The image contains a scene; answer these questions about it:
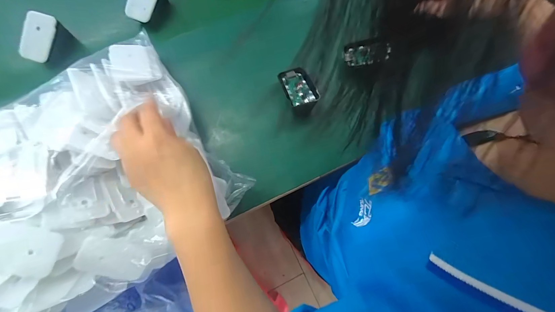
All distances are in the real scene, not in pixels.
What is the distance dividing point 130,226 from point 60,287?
8.2cm

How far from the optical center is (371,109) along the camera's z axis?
361 millimetres

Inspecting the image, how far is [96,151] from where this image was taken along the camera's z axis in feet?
0.90

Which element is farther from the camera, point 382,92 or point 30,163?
point 382,92

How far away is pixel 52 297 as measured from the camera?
0.820 feet

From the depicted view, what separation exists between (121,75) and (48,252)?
208mm

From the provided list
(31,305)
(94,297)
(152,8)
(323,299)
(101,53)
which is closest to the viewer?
(31,305)

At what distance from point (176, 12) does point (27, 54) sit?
0.22 meters

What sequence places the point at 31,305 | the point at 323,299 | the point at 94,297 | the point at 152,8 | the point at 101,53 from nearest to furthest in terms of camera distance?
1. the point at 31,305
2. the point at 94,297
3. the point at 101,53
4. the point at 152,8
5. the point at 323,299

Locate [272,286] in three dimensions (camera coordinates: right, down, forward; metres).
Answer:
(-0.021, 0.516, 0.975)

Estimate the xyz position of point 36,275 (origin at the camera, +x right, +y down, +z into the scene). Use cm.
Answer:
(-23.8, 11.8, 24.4)

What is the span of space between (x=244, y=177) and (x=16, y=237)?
9.15 inches

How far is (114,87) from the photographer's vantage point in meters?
0.29

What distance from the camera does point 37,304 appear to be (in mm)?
244

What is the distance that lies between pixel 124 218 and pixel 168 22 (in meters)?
0.32

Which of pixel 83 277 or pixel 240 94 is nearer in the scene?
pixel 83 277

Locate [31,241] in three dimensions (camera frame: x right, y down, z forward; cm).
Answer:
(-24.6, 8.6, 24.7)

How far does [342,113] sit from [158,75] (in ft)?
0.86

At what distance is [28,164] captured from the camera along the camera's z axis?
0.26 meters

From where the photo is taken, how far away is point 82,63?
31.1 cm

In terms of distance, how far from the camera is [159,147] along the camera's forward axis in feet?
0.74

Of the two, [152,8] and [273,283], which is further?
[273,283]

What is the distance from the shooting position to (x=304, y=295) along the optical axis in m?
0.95
